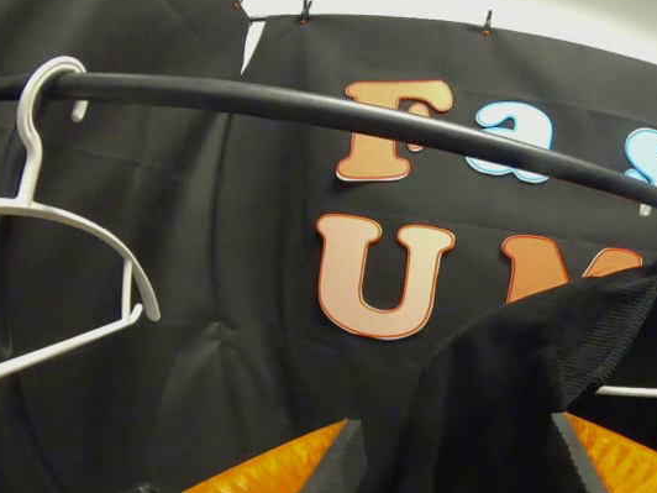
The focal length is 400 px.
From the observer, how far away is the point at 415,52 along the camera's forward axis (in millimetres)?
1038

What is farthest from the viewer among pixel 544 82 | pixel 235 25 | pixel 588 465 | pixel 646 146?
pixel 235 25

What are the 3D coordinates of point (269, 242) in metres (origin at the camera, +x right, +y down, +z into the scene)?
(-0.156, -0.010, 1.032)

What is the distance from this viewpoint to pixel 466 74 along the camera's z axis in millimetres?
978

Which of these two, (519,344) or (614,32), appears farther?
(614,32)

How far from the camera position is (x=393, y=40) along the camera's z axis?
106.7 centimetres

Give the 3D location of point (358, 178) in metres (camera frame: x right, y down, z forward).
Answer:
(0.070, -0.190, 0.967)

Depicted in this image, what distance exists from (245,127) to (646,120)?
114.4cm

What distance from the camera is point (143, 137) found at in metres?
0.78

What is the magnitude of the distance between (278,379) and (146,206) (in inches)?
23.59

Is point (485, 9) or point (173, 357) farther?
point (485, 9)

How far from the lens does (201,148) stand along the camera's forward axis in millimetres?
985

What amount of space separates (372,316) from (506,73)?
0.85 metres

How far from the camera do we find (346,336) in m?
0.96

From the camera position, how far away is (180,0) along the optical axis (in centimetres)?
78.3

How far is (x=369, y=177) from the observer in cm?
95.9

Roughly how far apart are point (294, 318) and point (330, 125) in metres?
0.86

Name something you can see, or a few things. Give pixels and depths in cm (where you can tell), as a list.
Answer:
- black garment [483, 486]
- black rail [359, 119]: 20.1 cm
